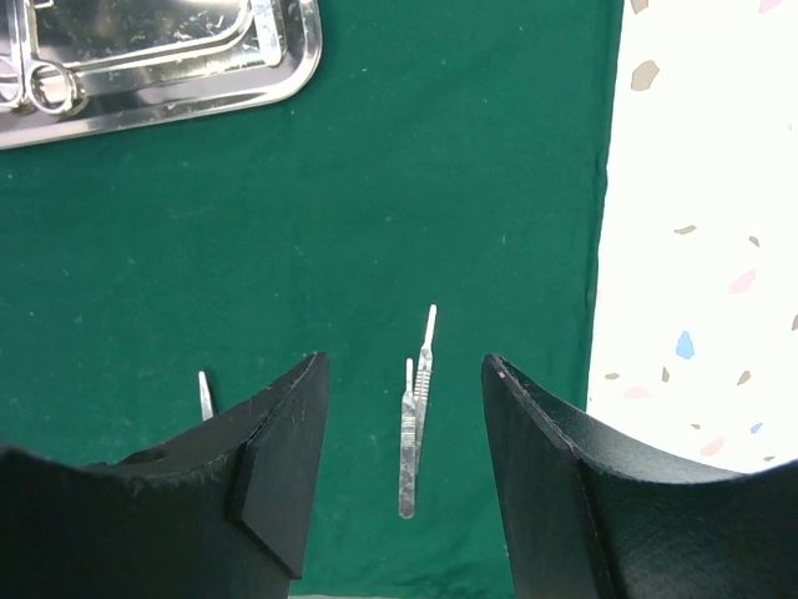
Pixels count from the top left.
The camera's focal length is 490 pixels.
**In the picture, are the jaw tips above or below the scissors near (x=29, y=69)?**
below

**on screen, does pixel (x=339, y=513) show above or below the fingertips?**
below

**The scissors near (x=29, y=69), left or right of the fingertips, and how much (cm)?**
left 21.8

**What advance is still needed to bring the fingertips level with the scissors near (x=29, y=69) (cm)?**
20.2

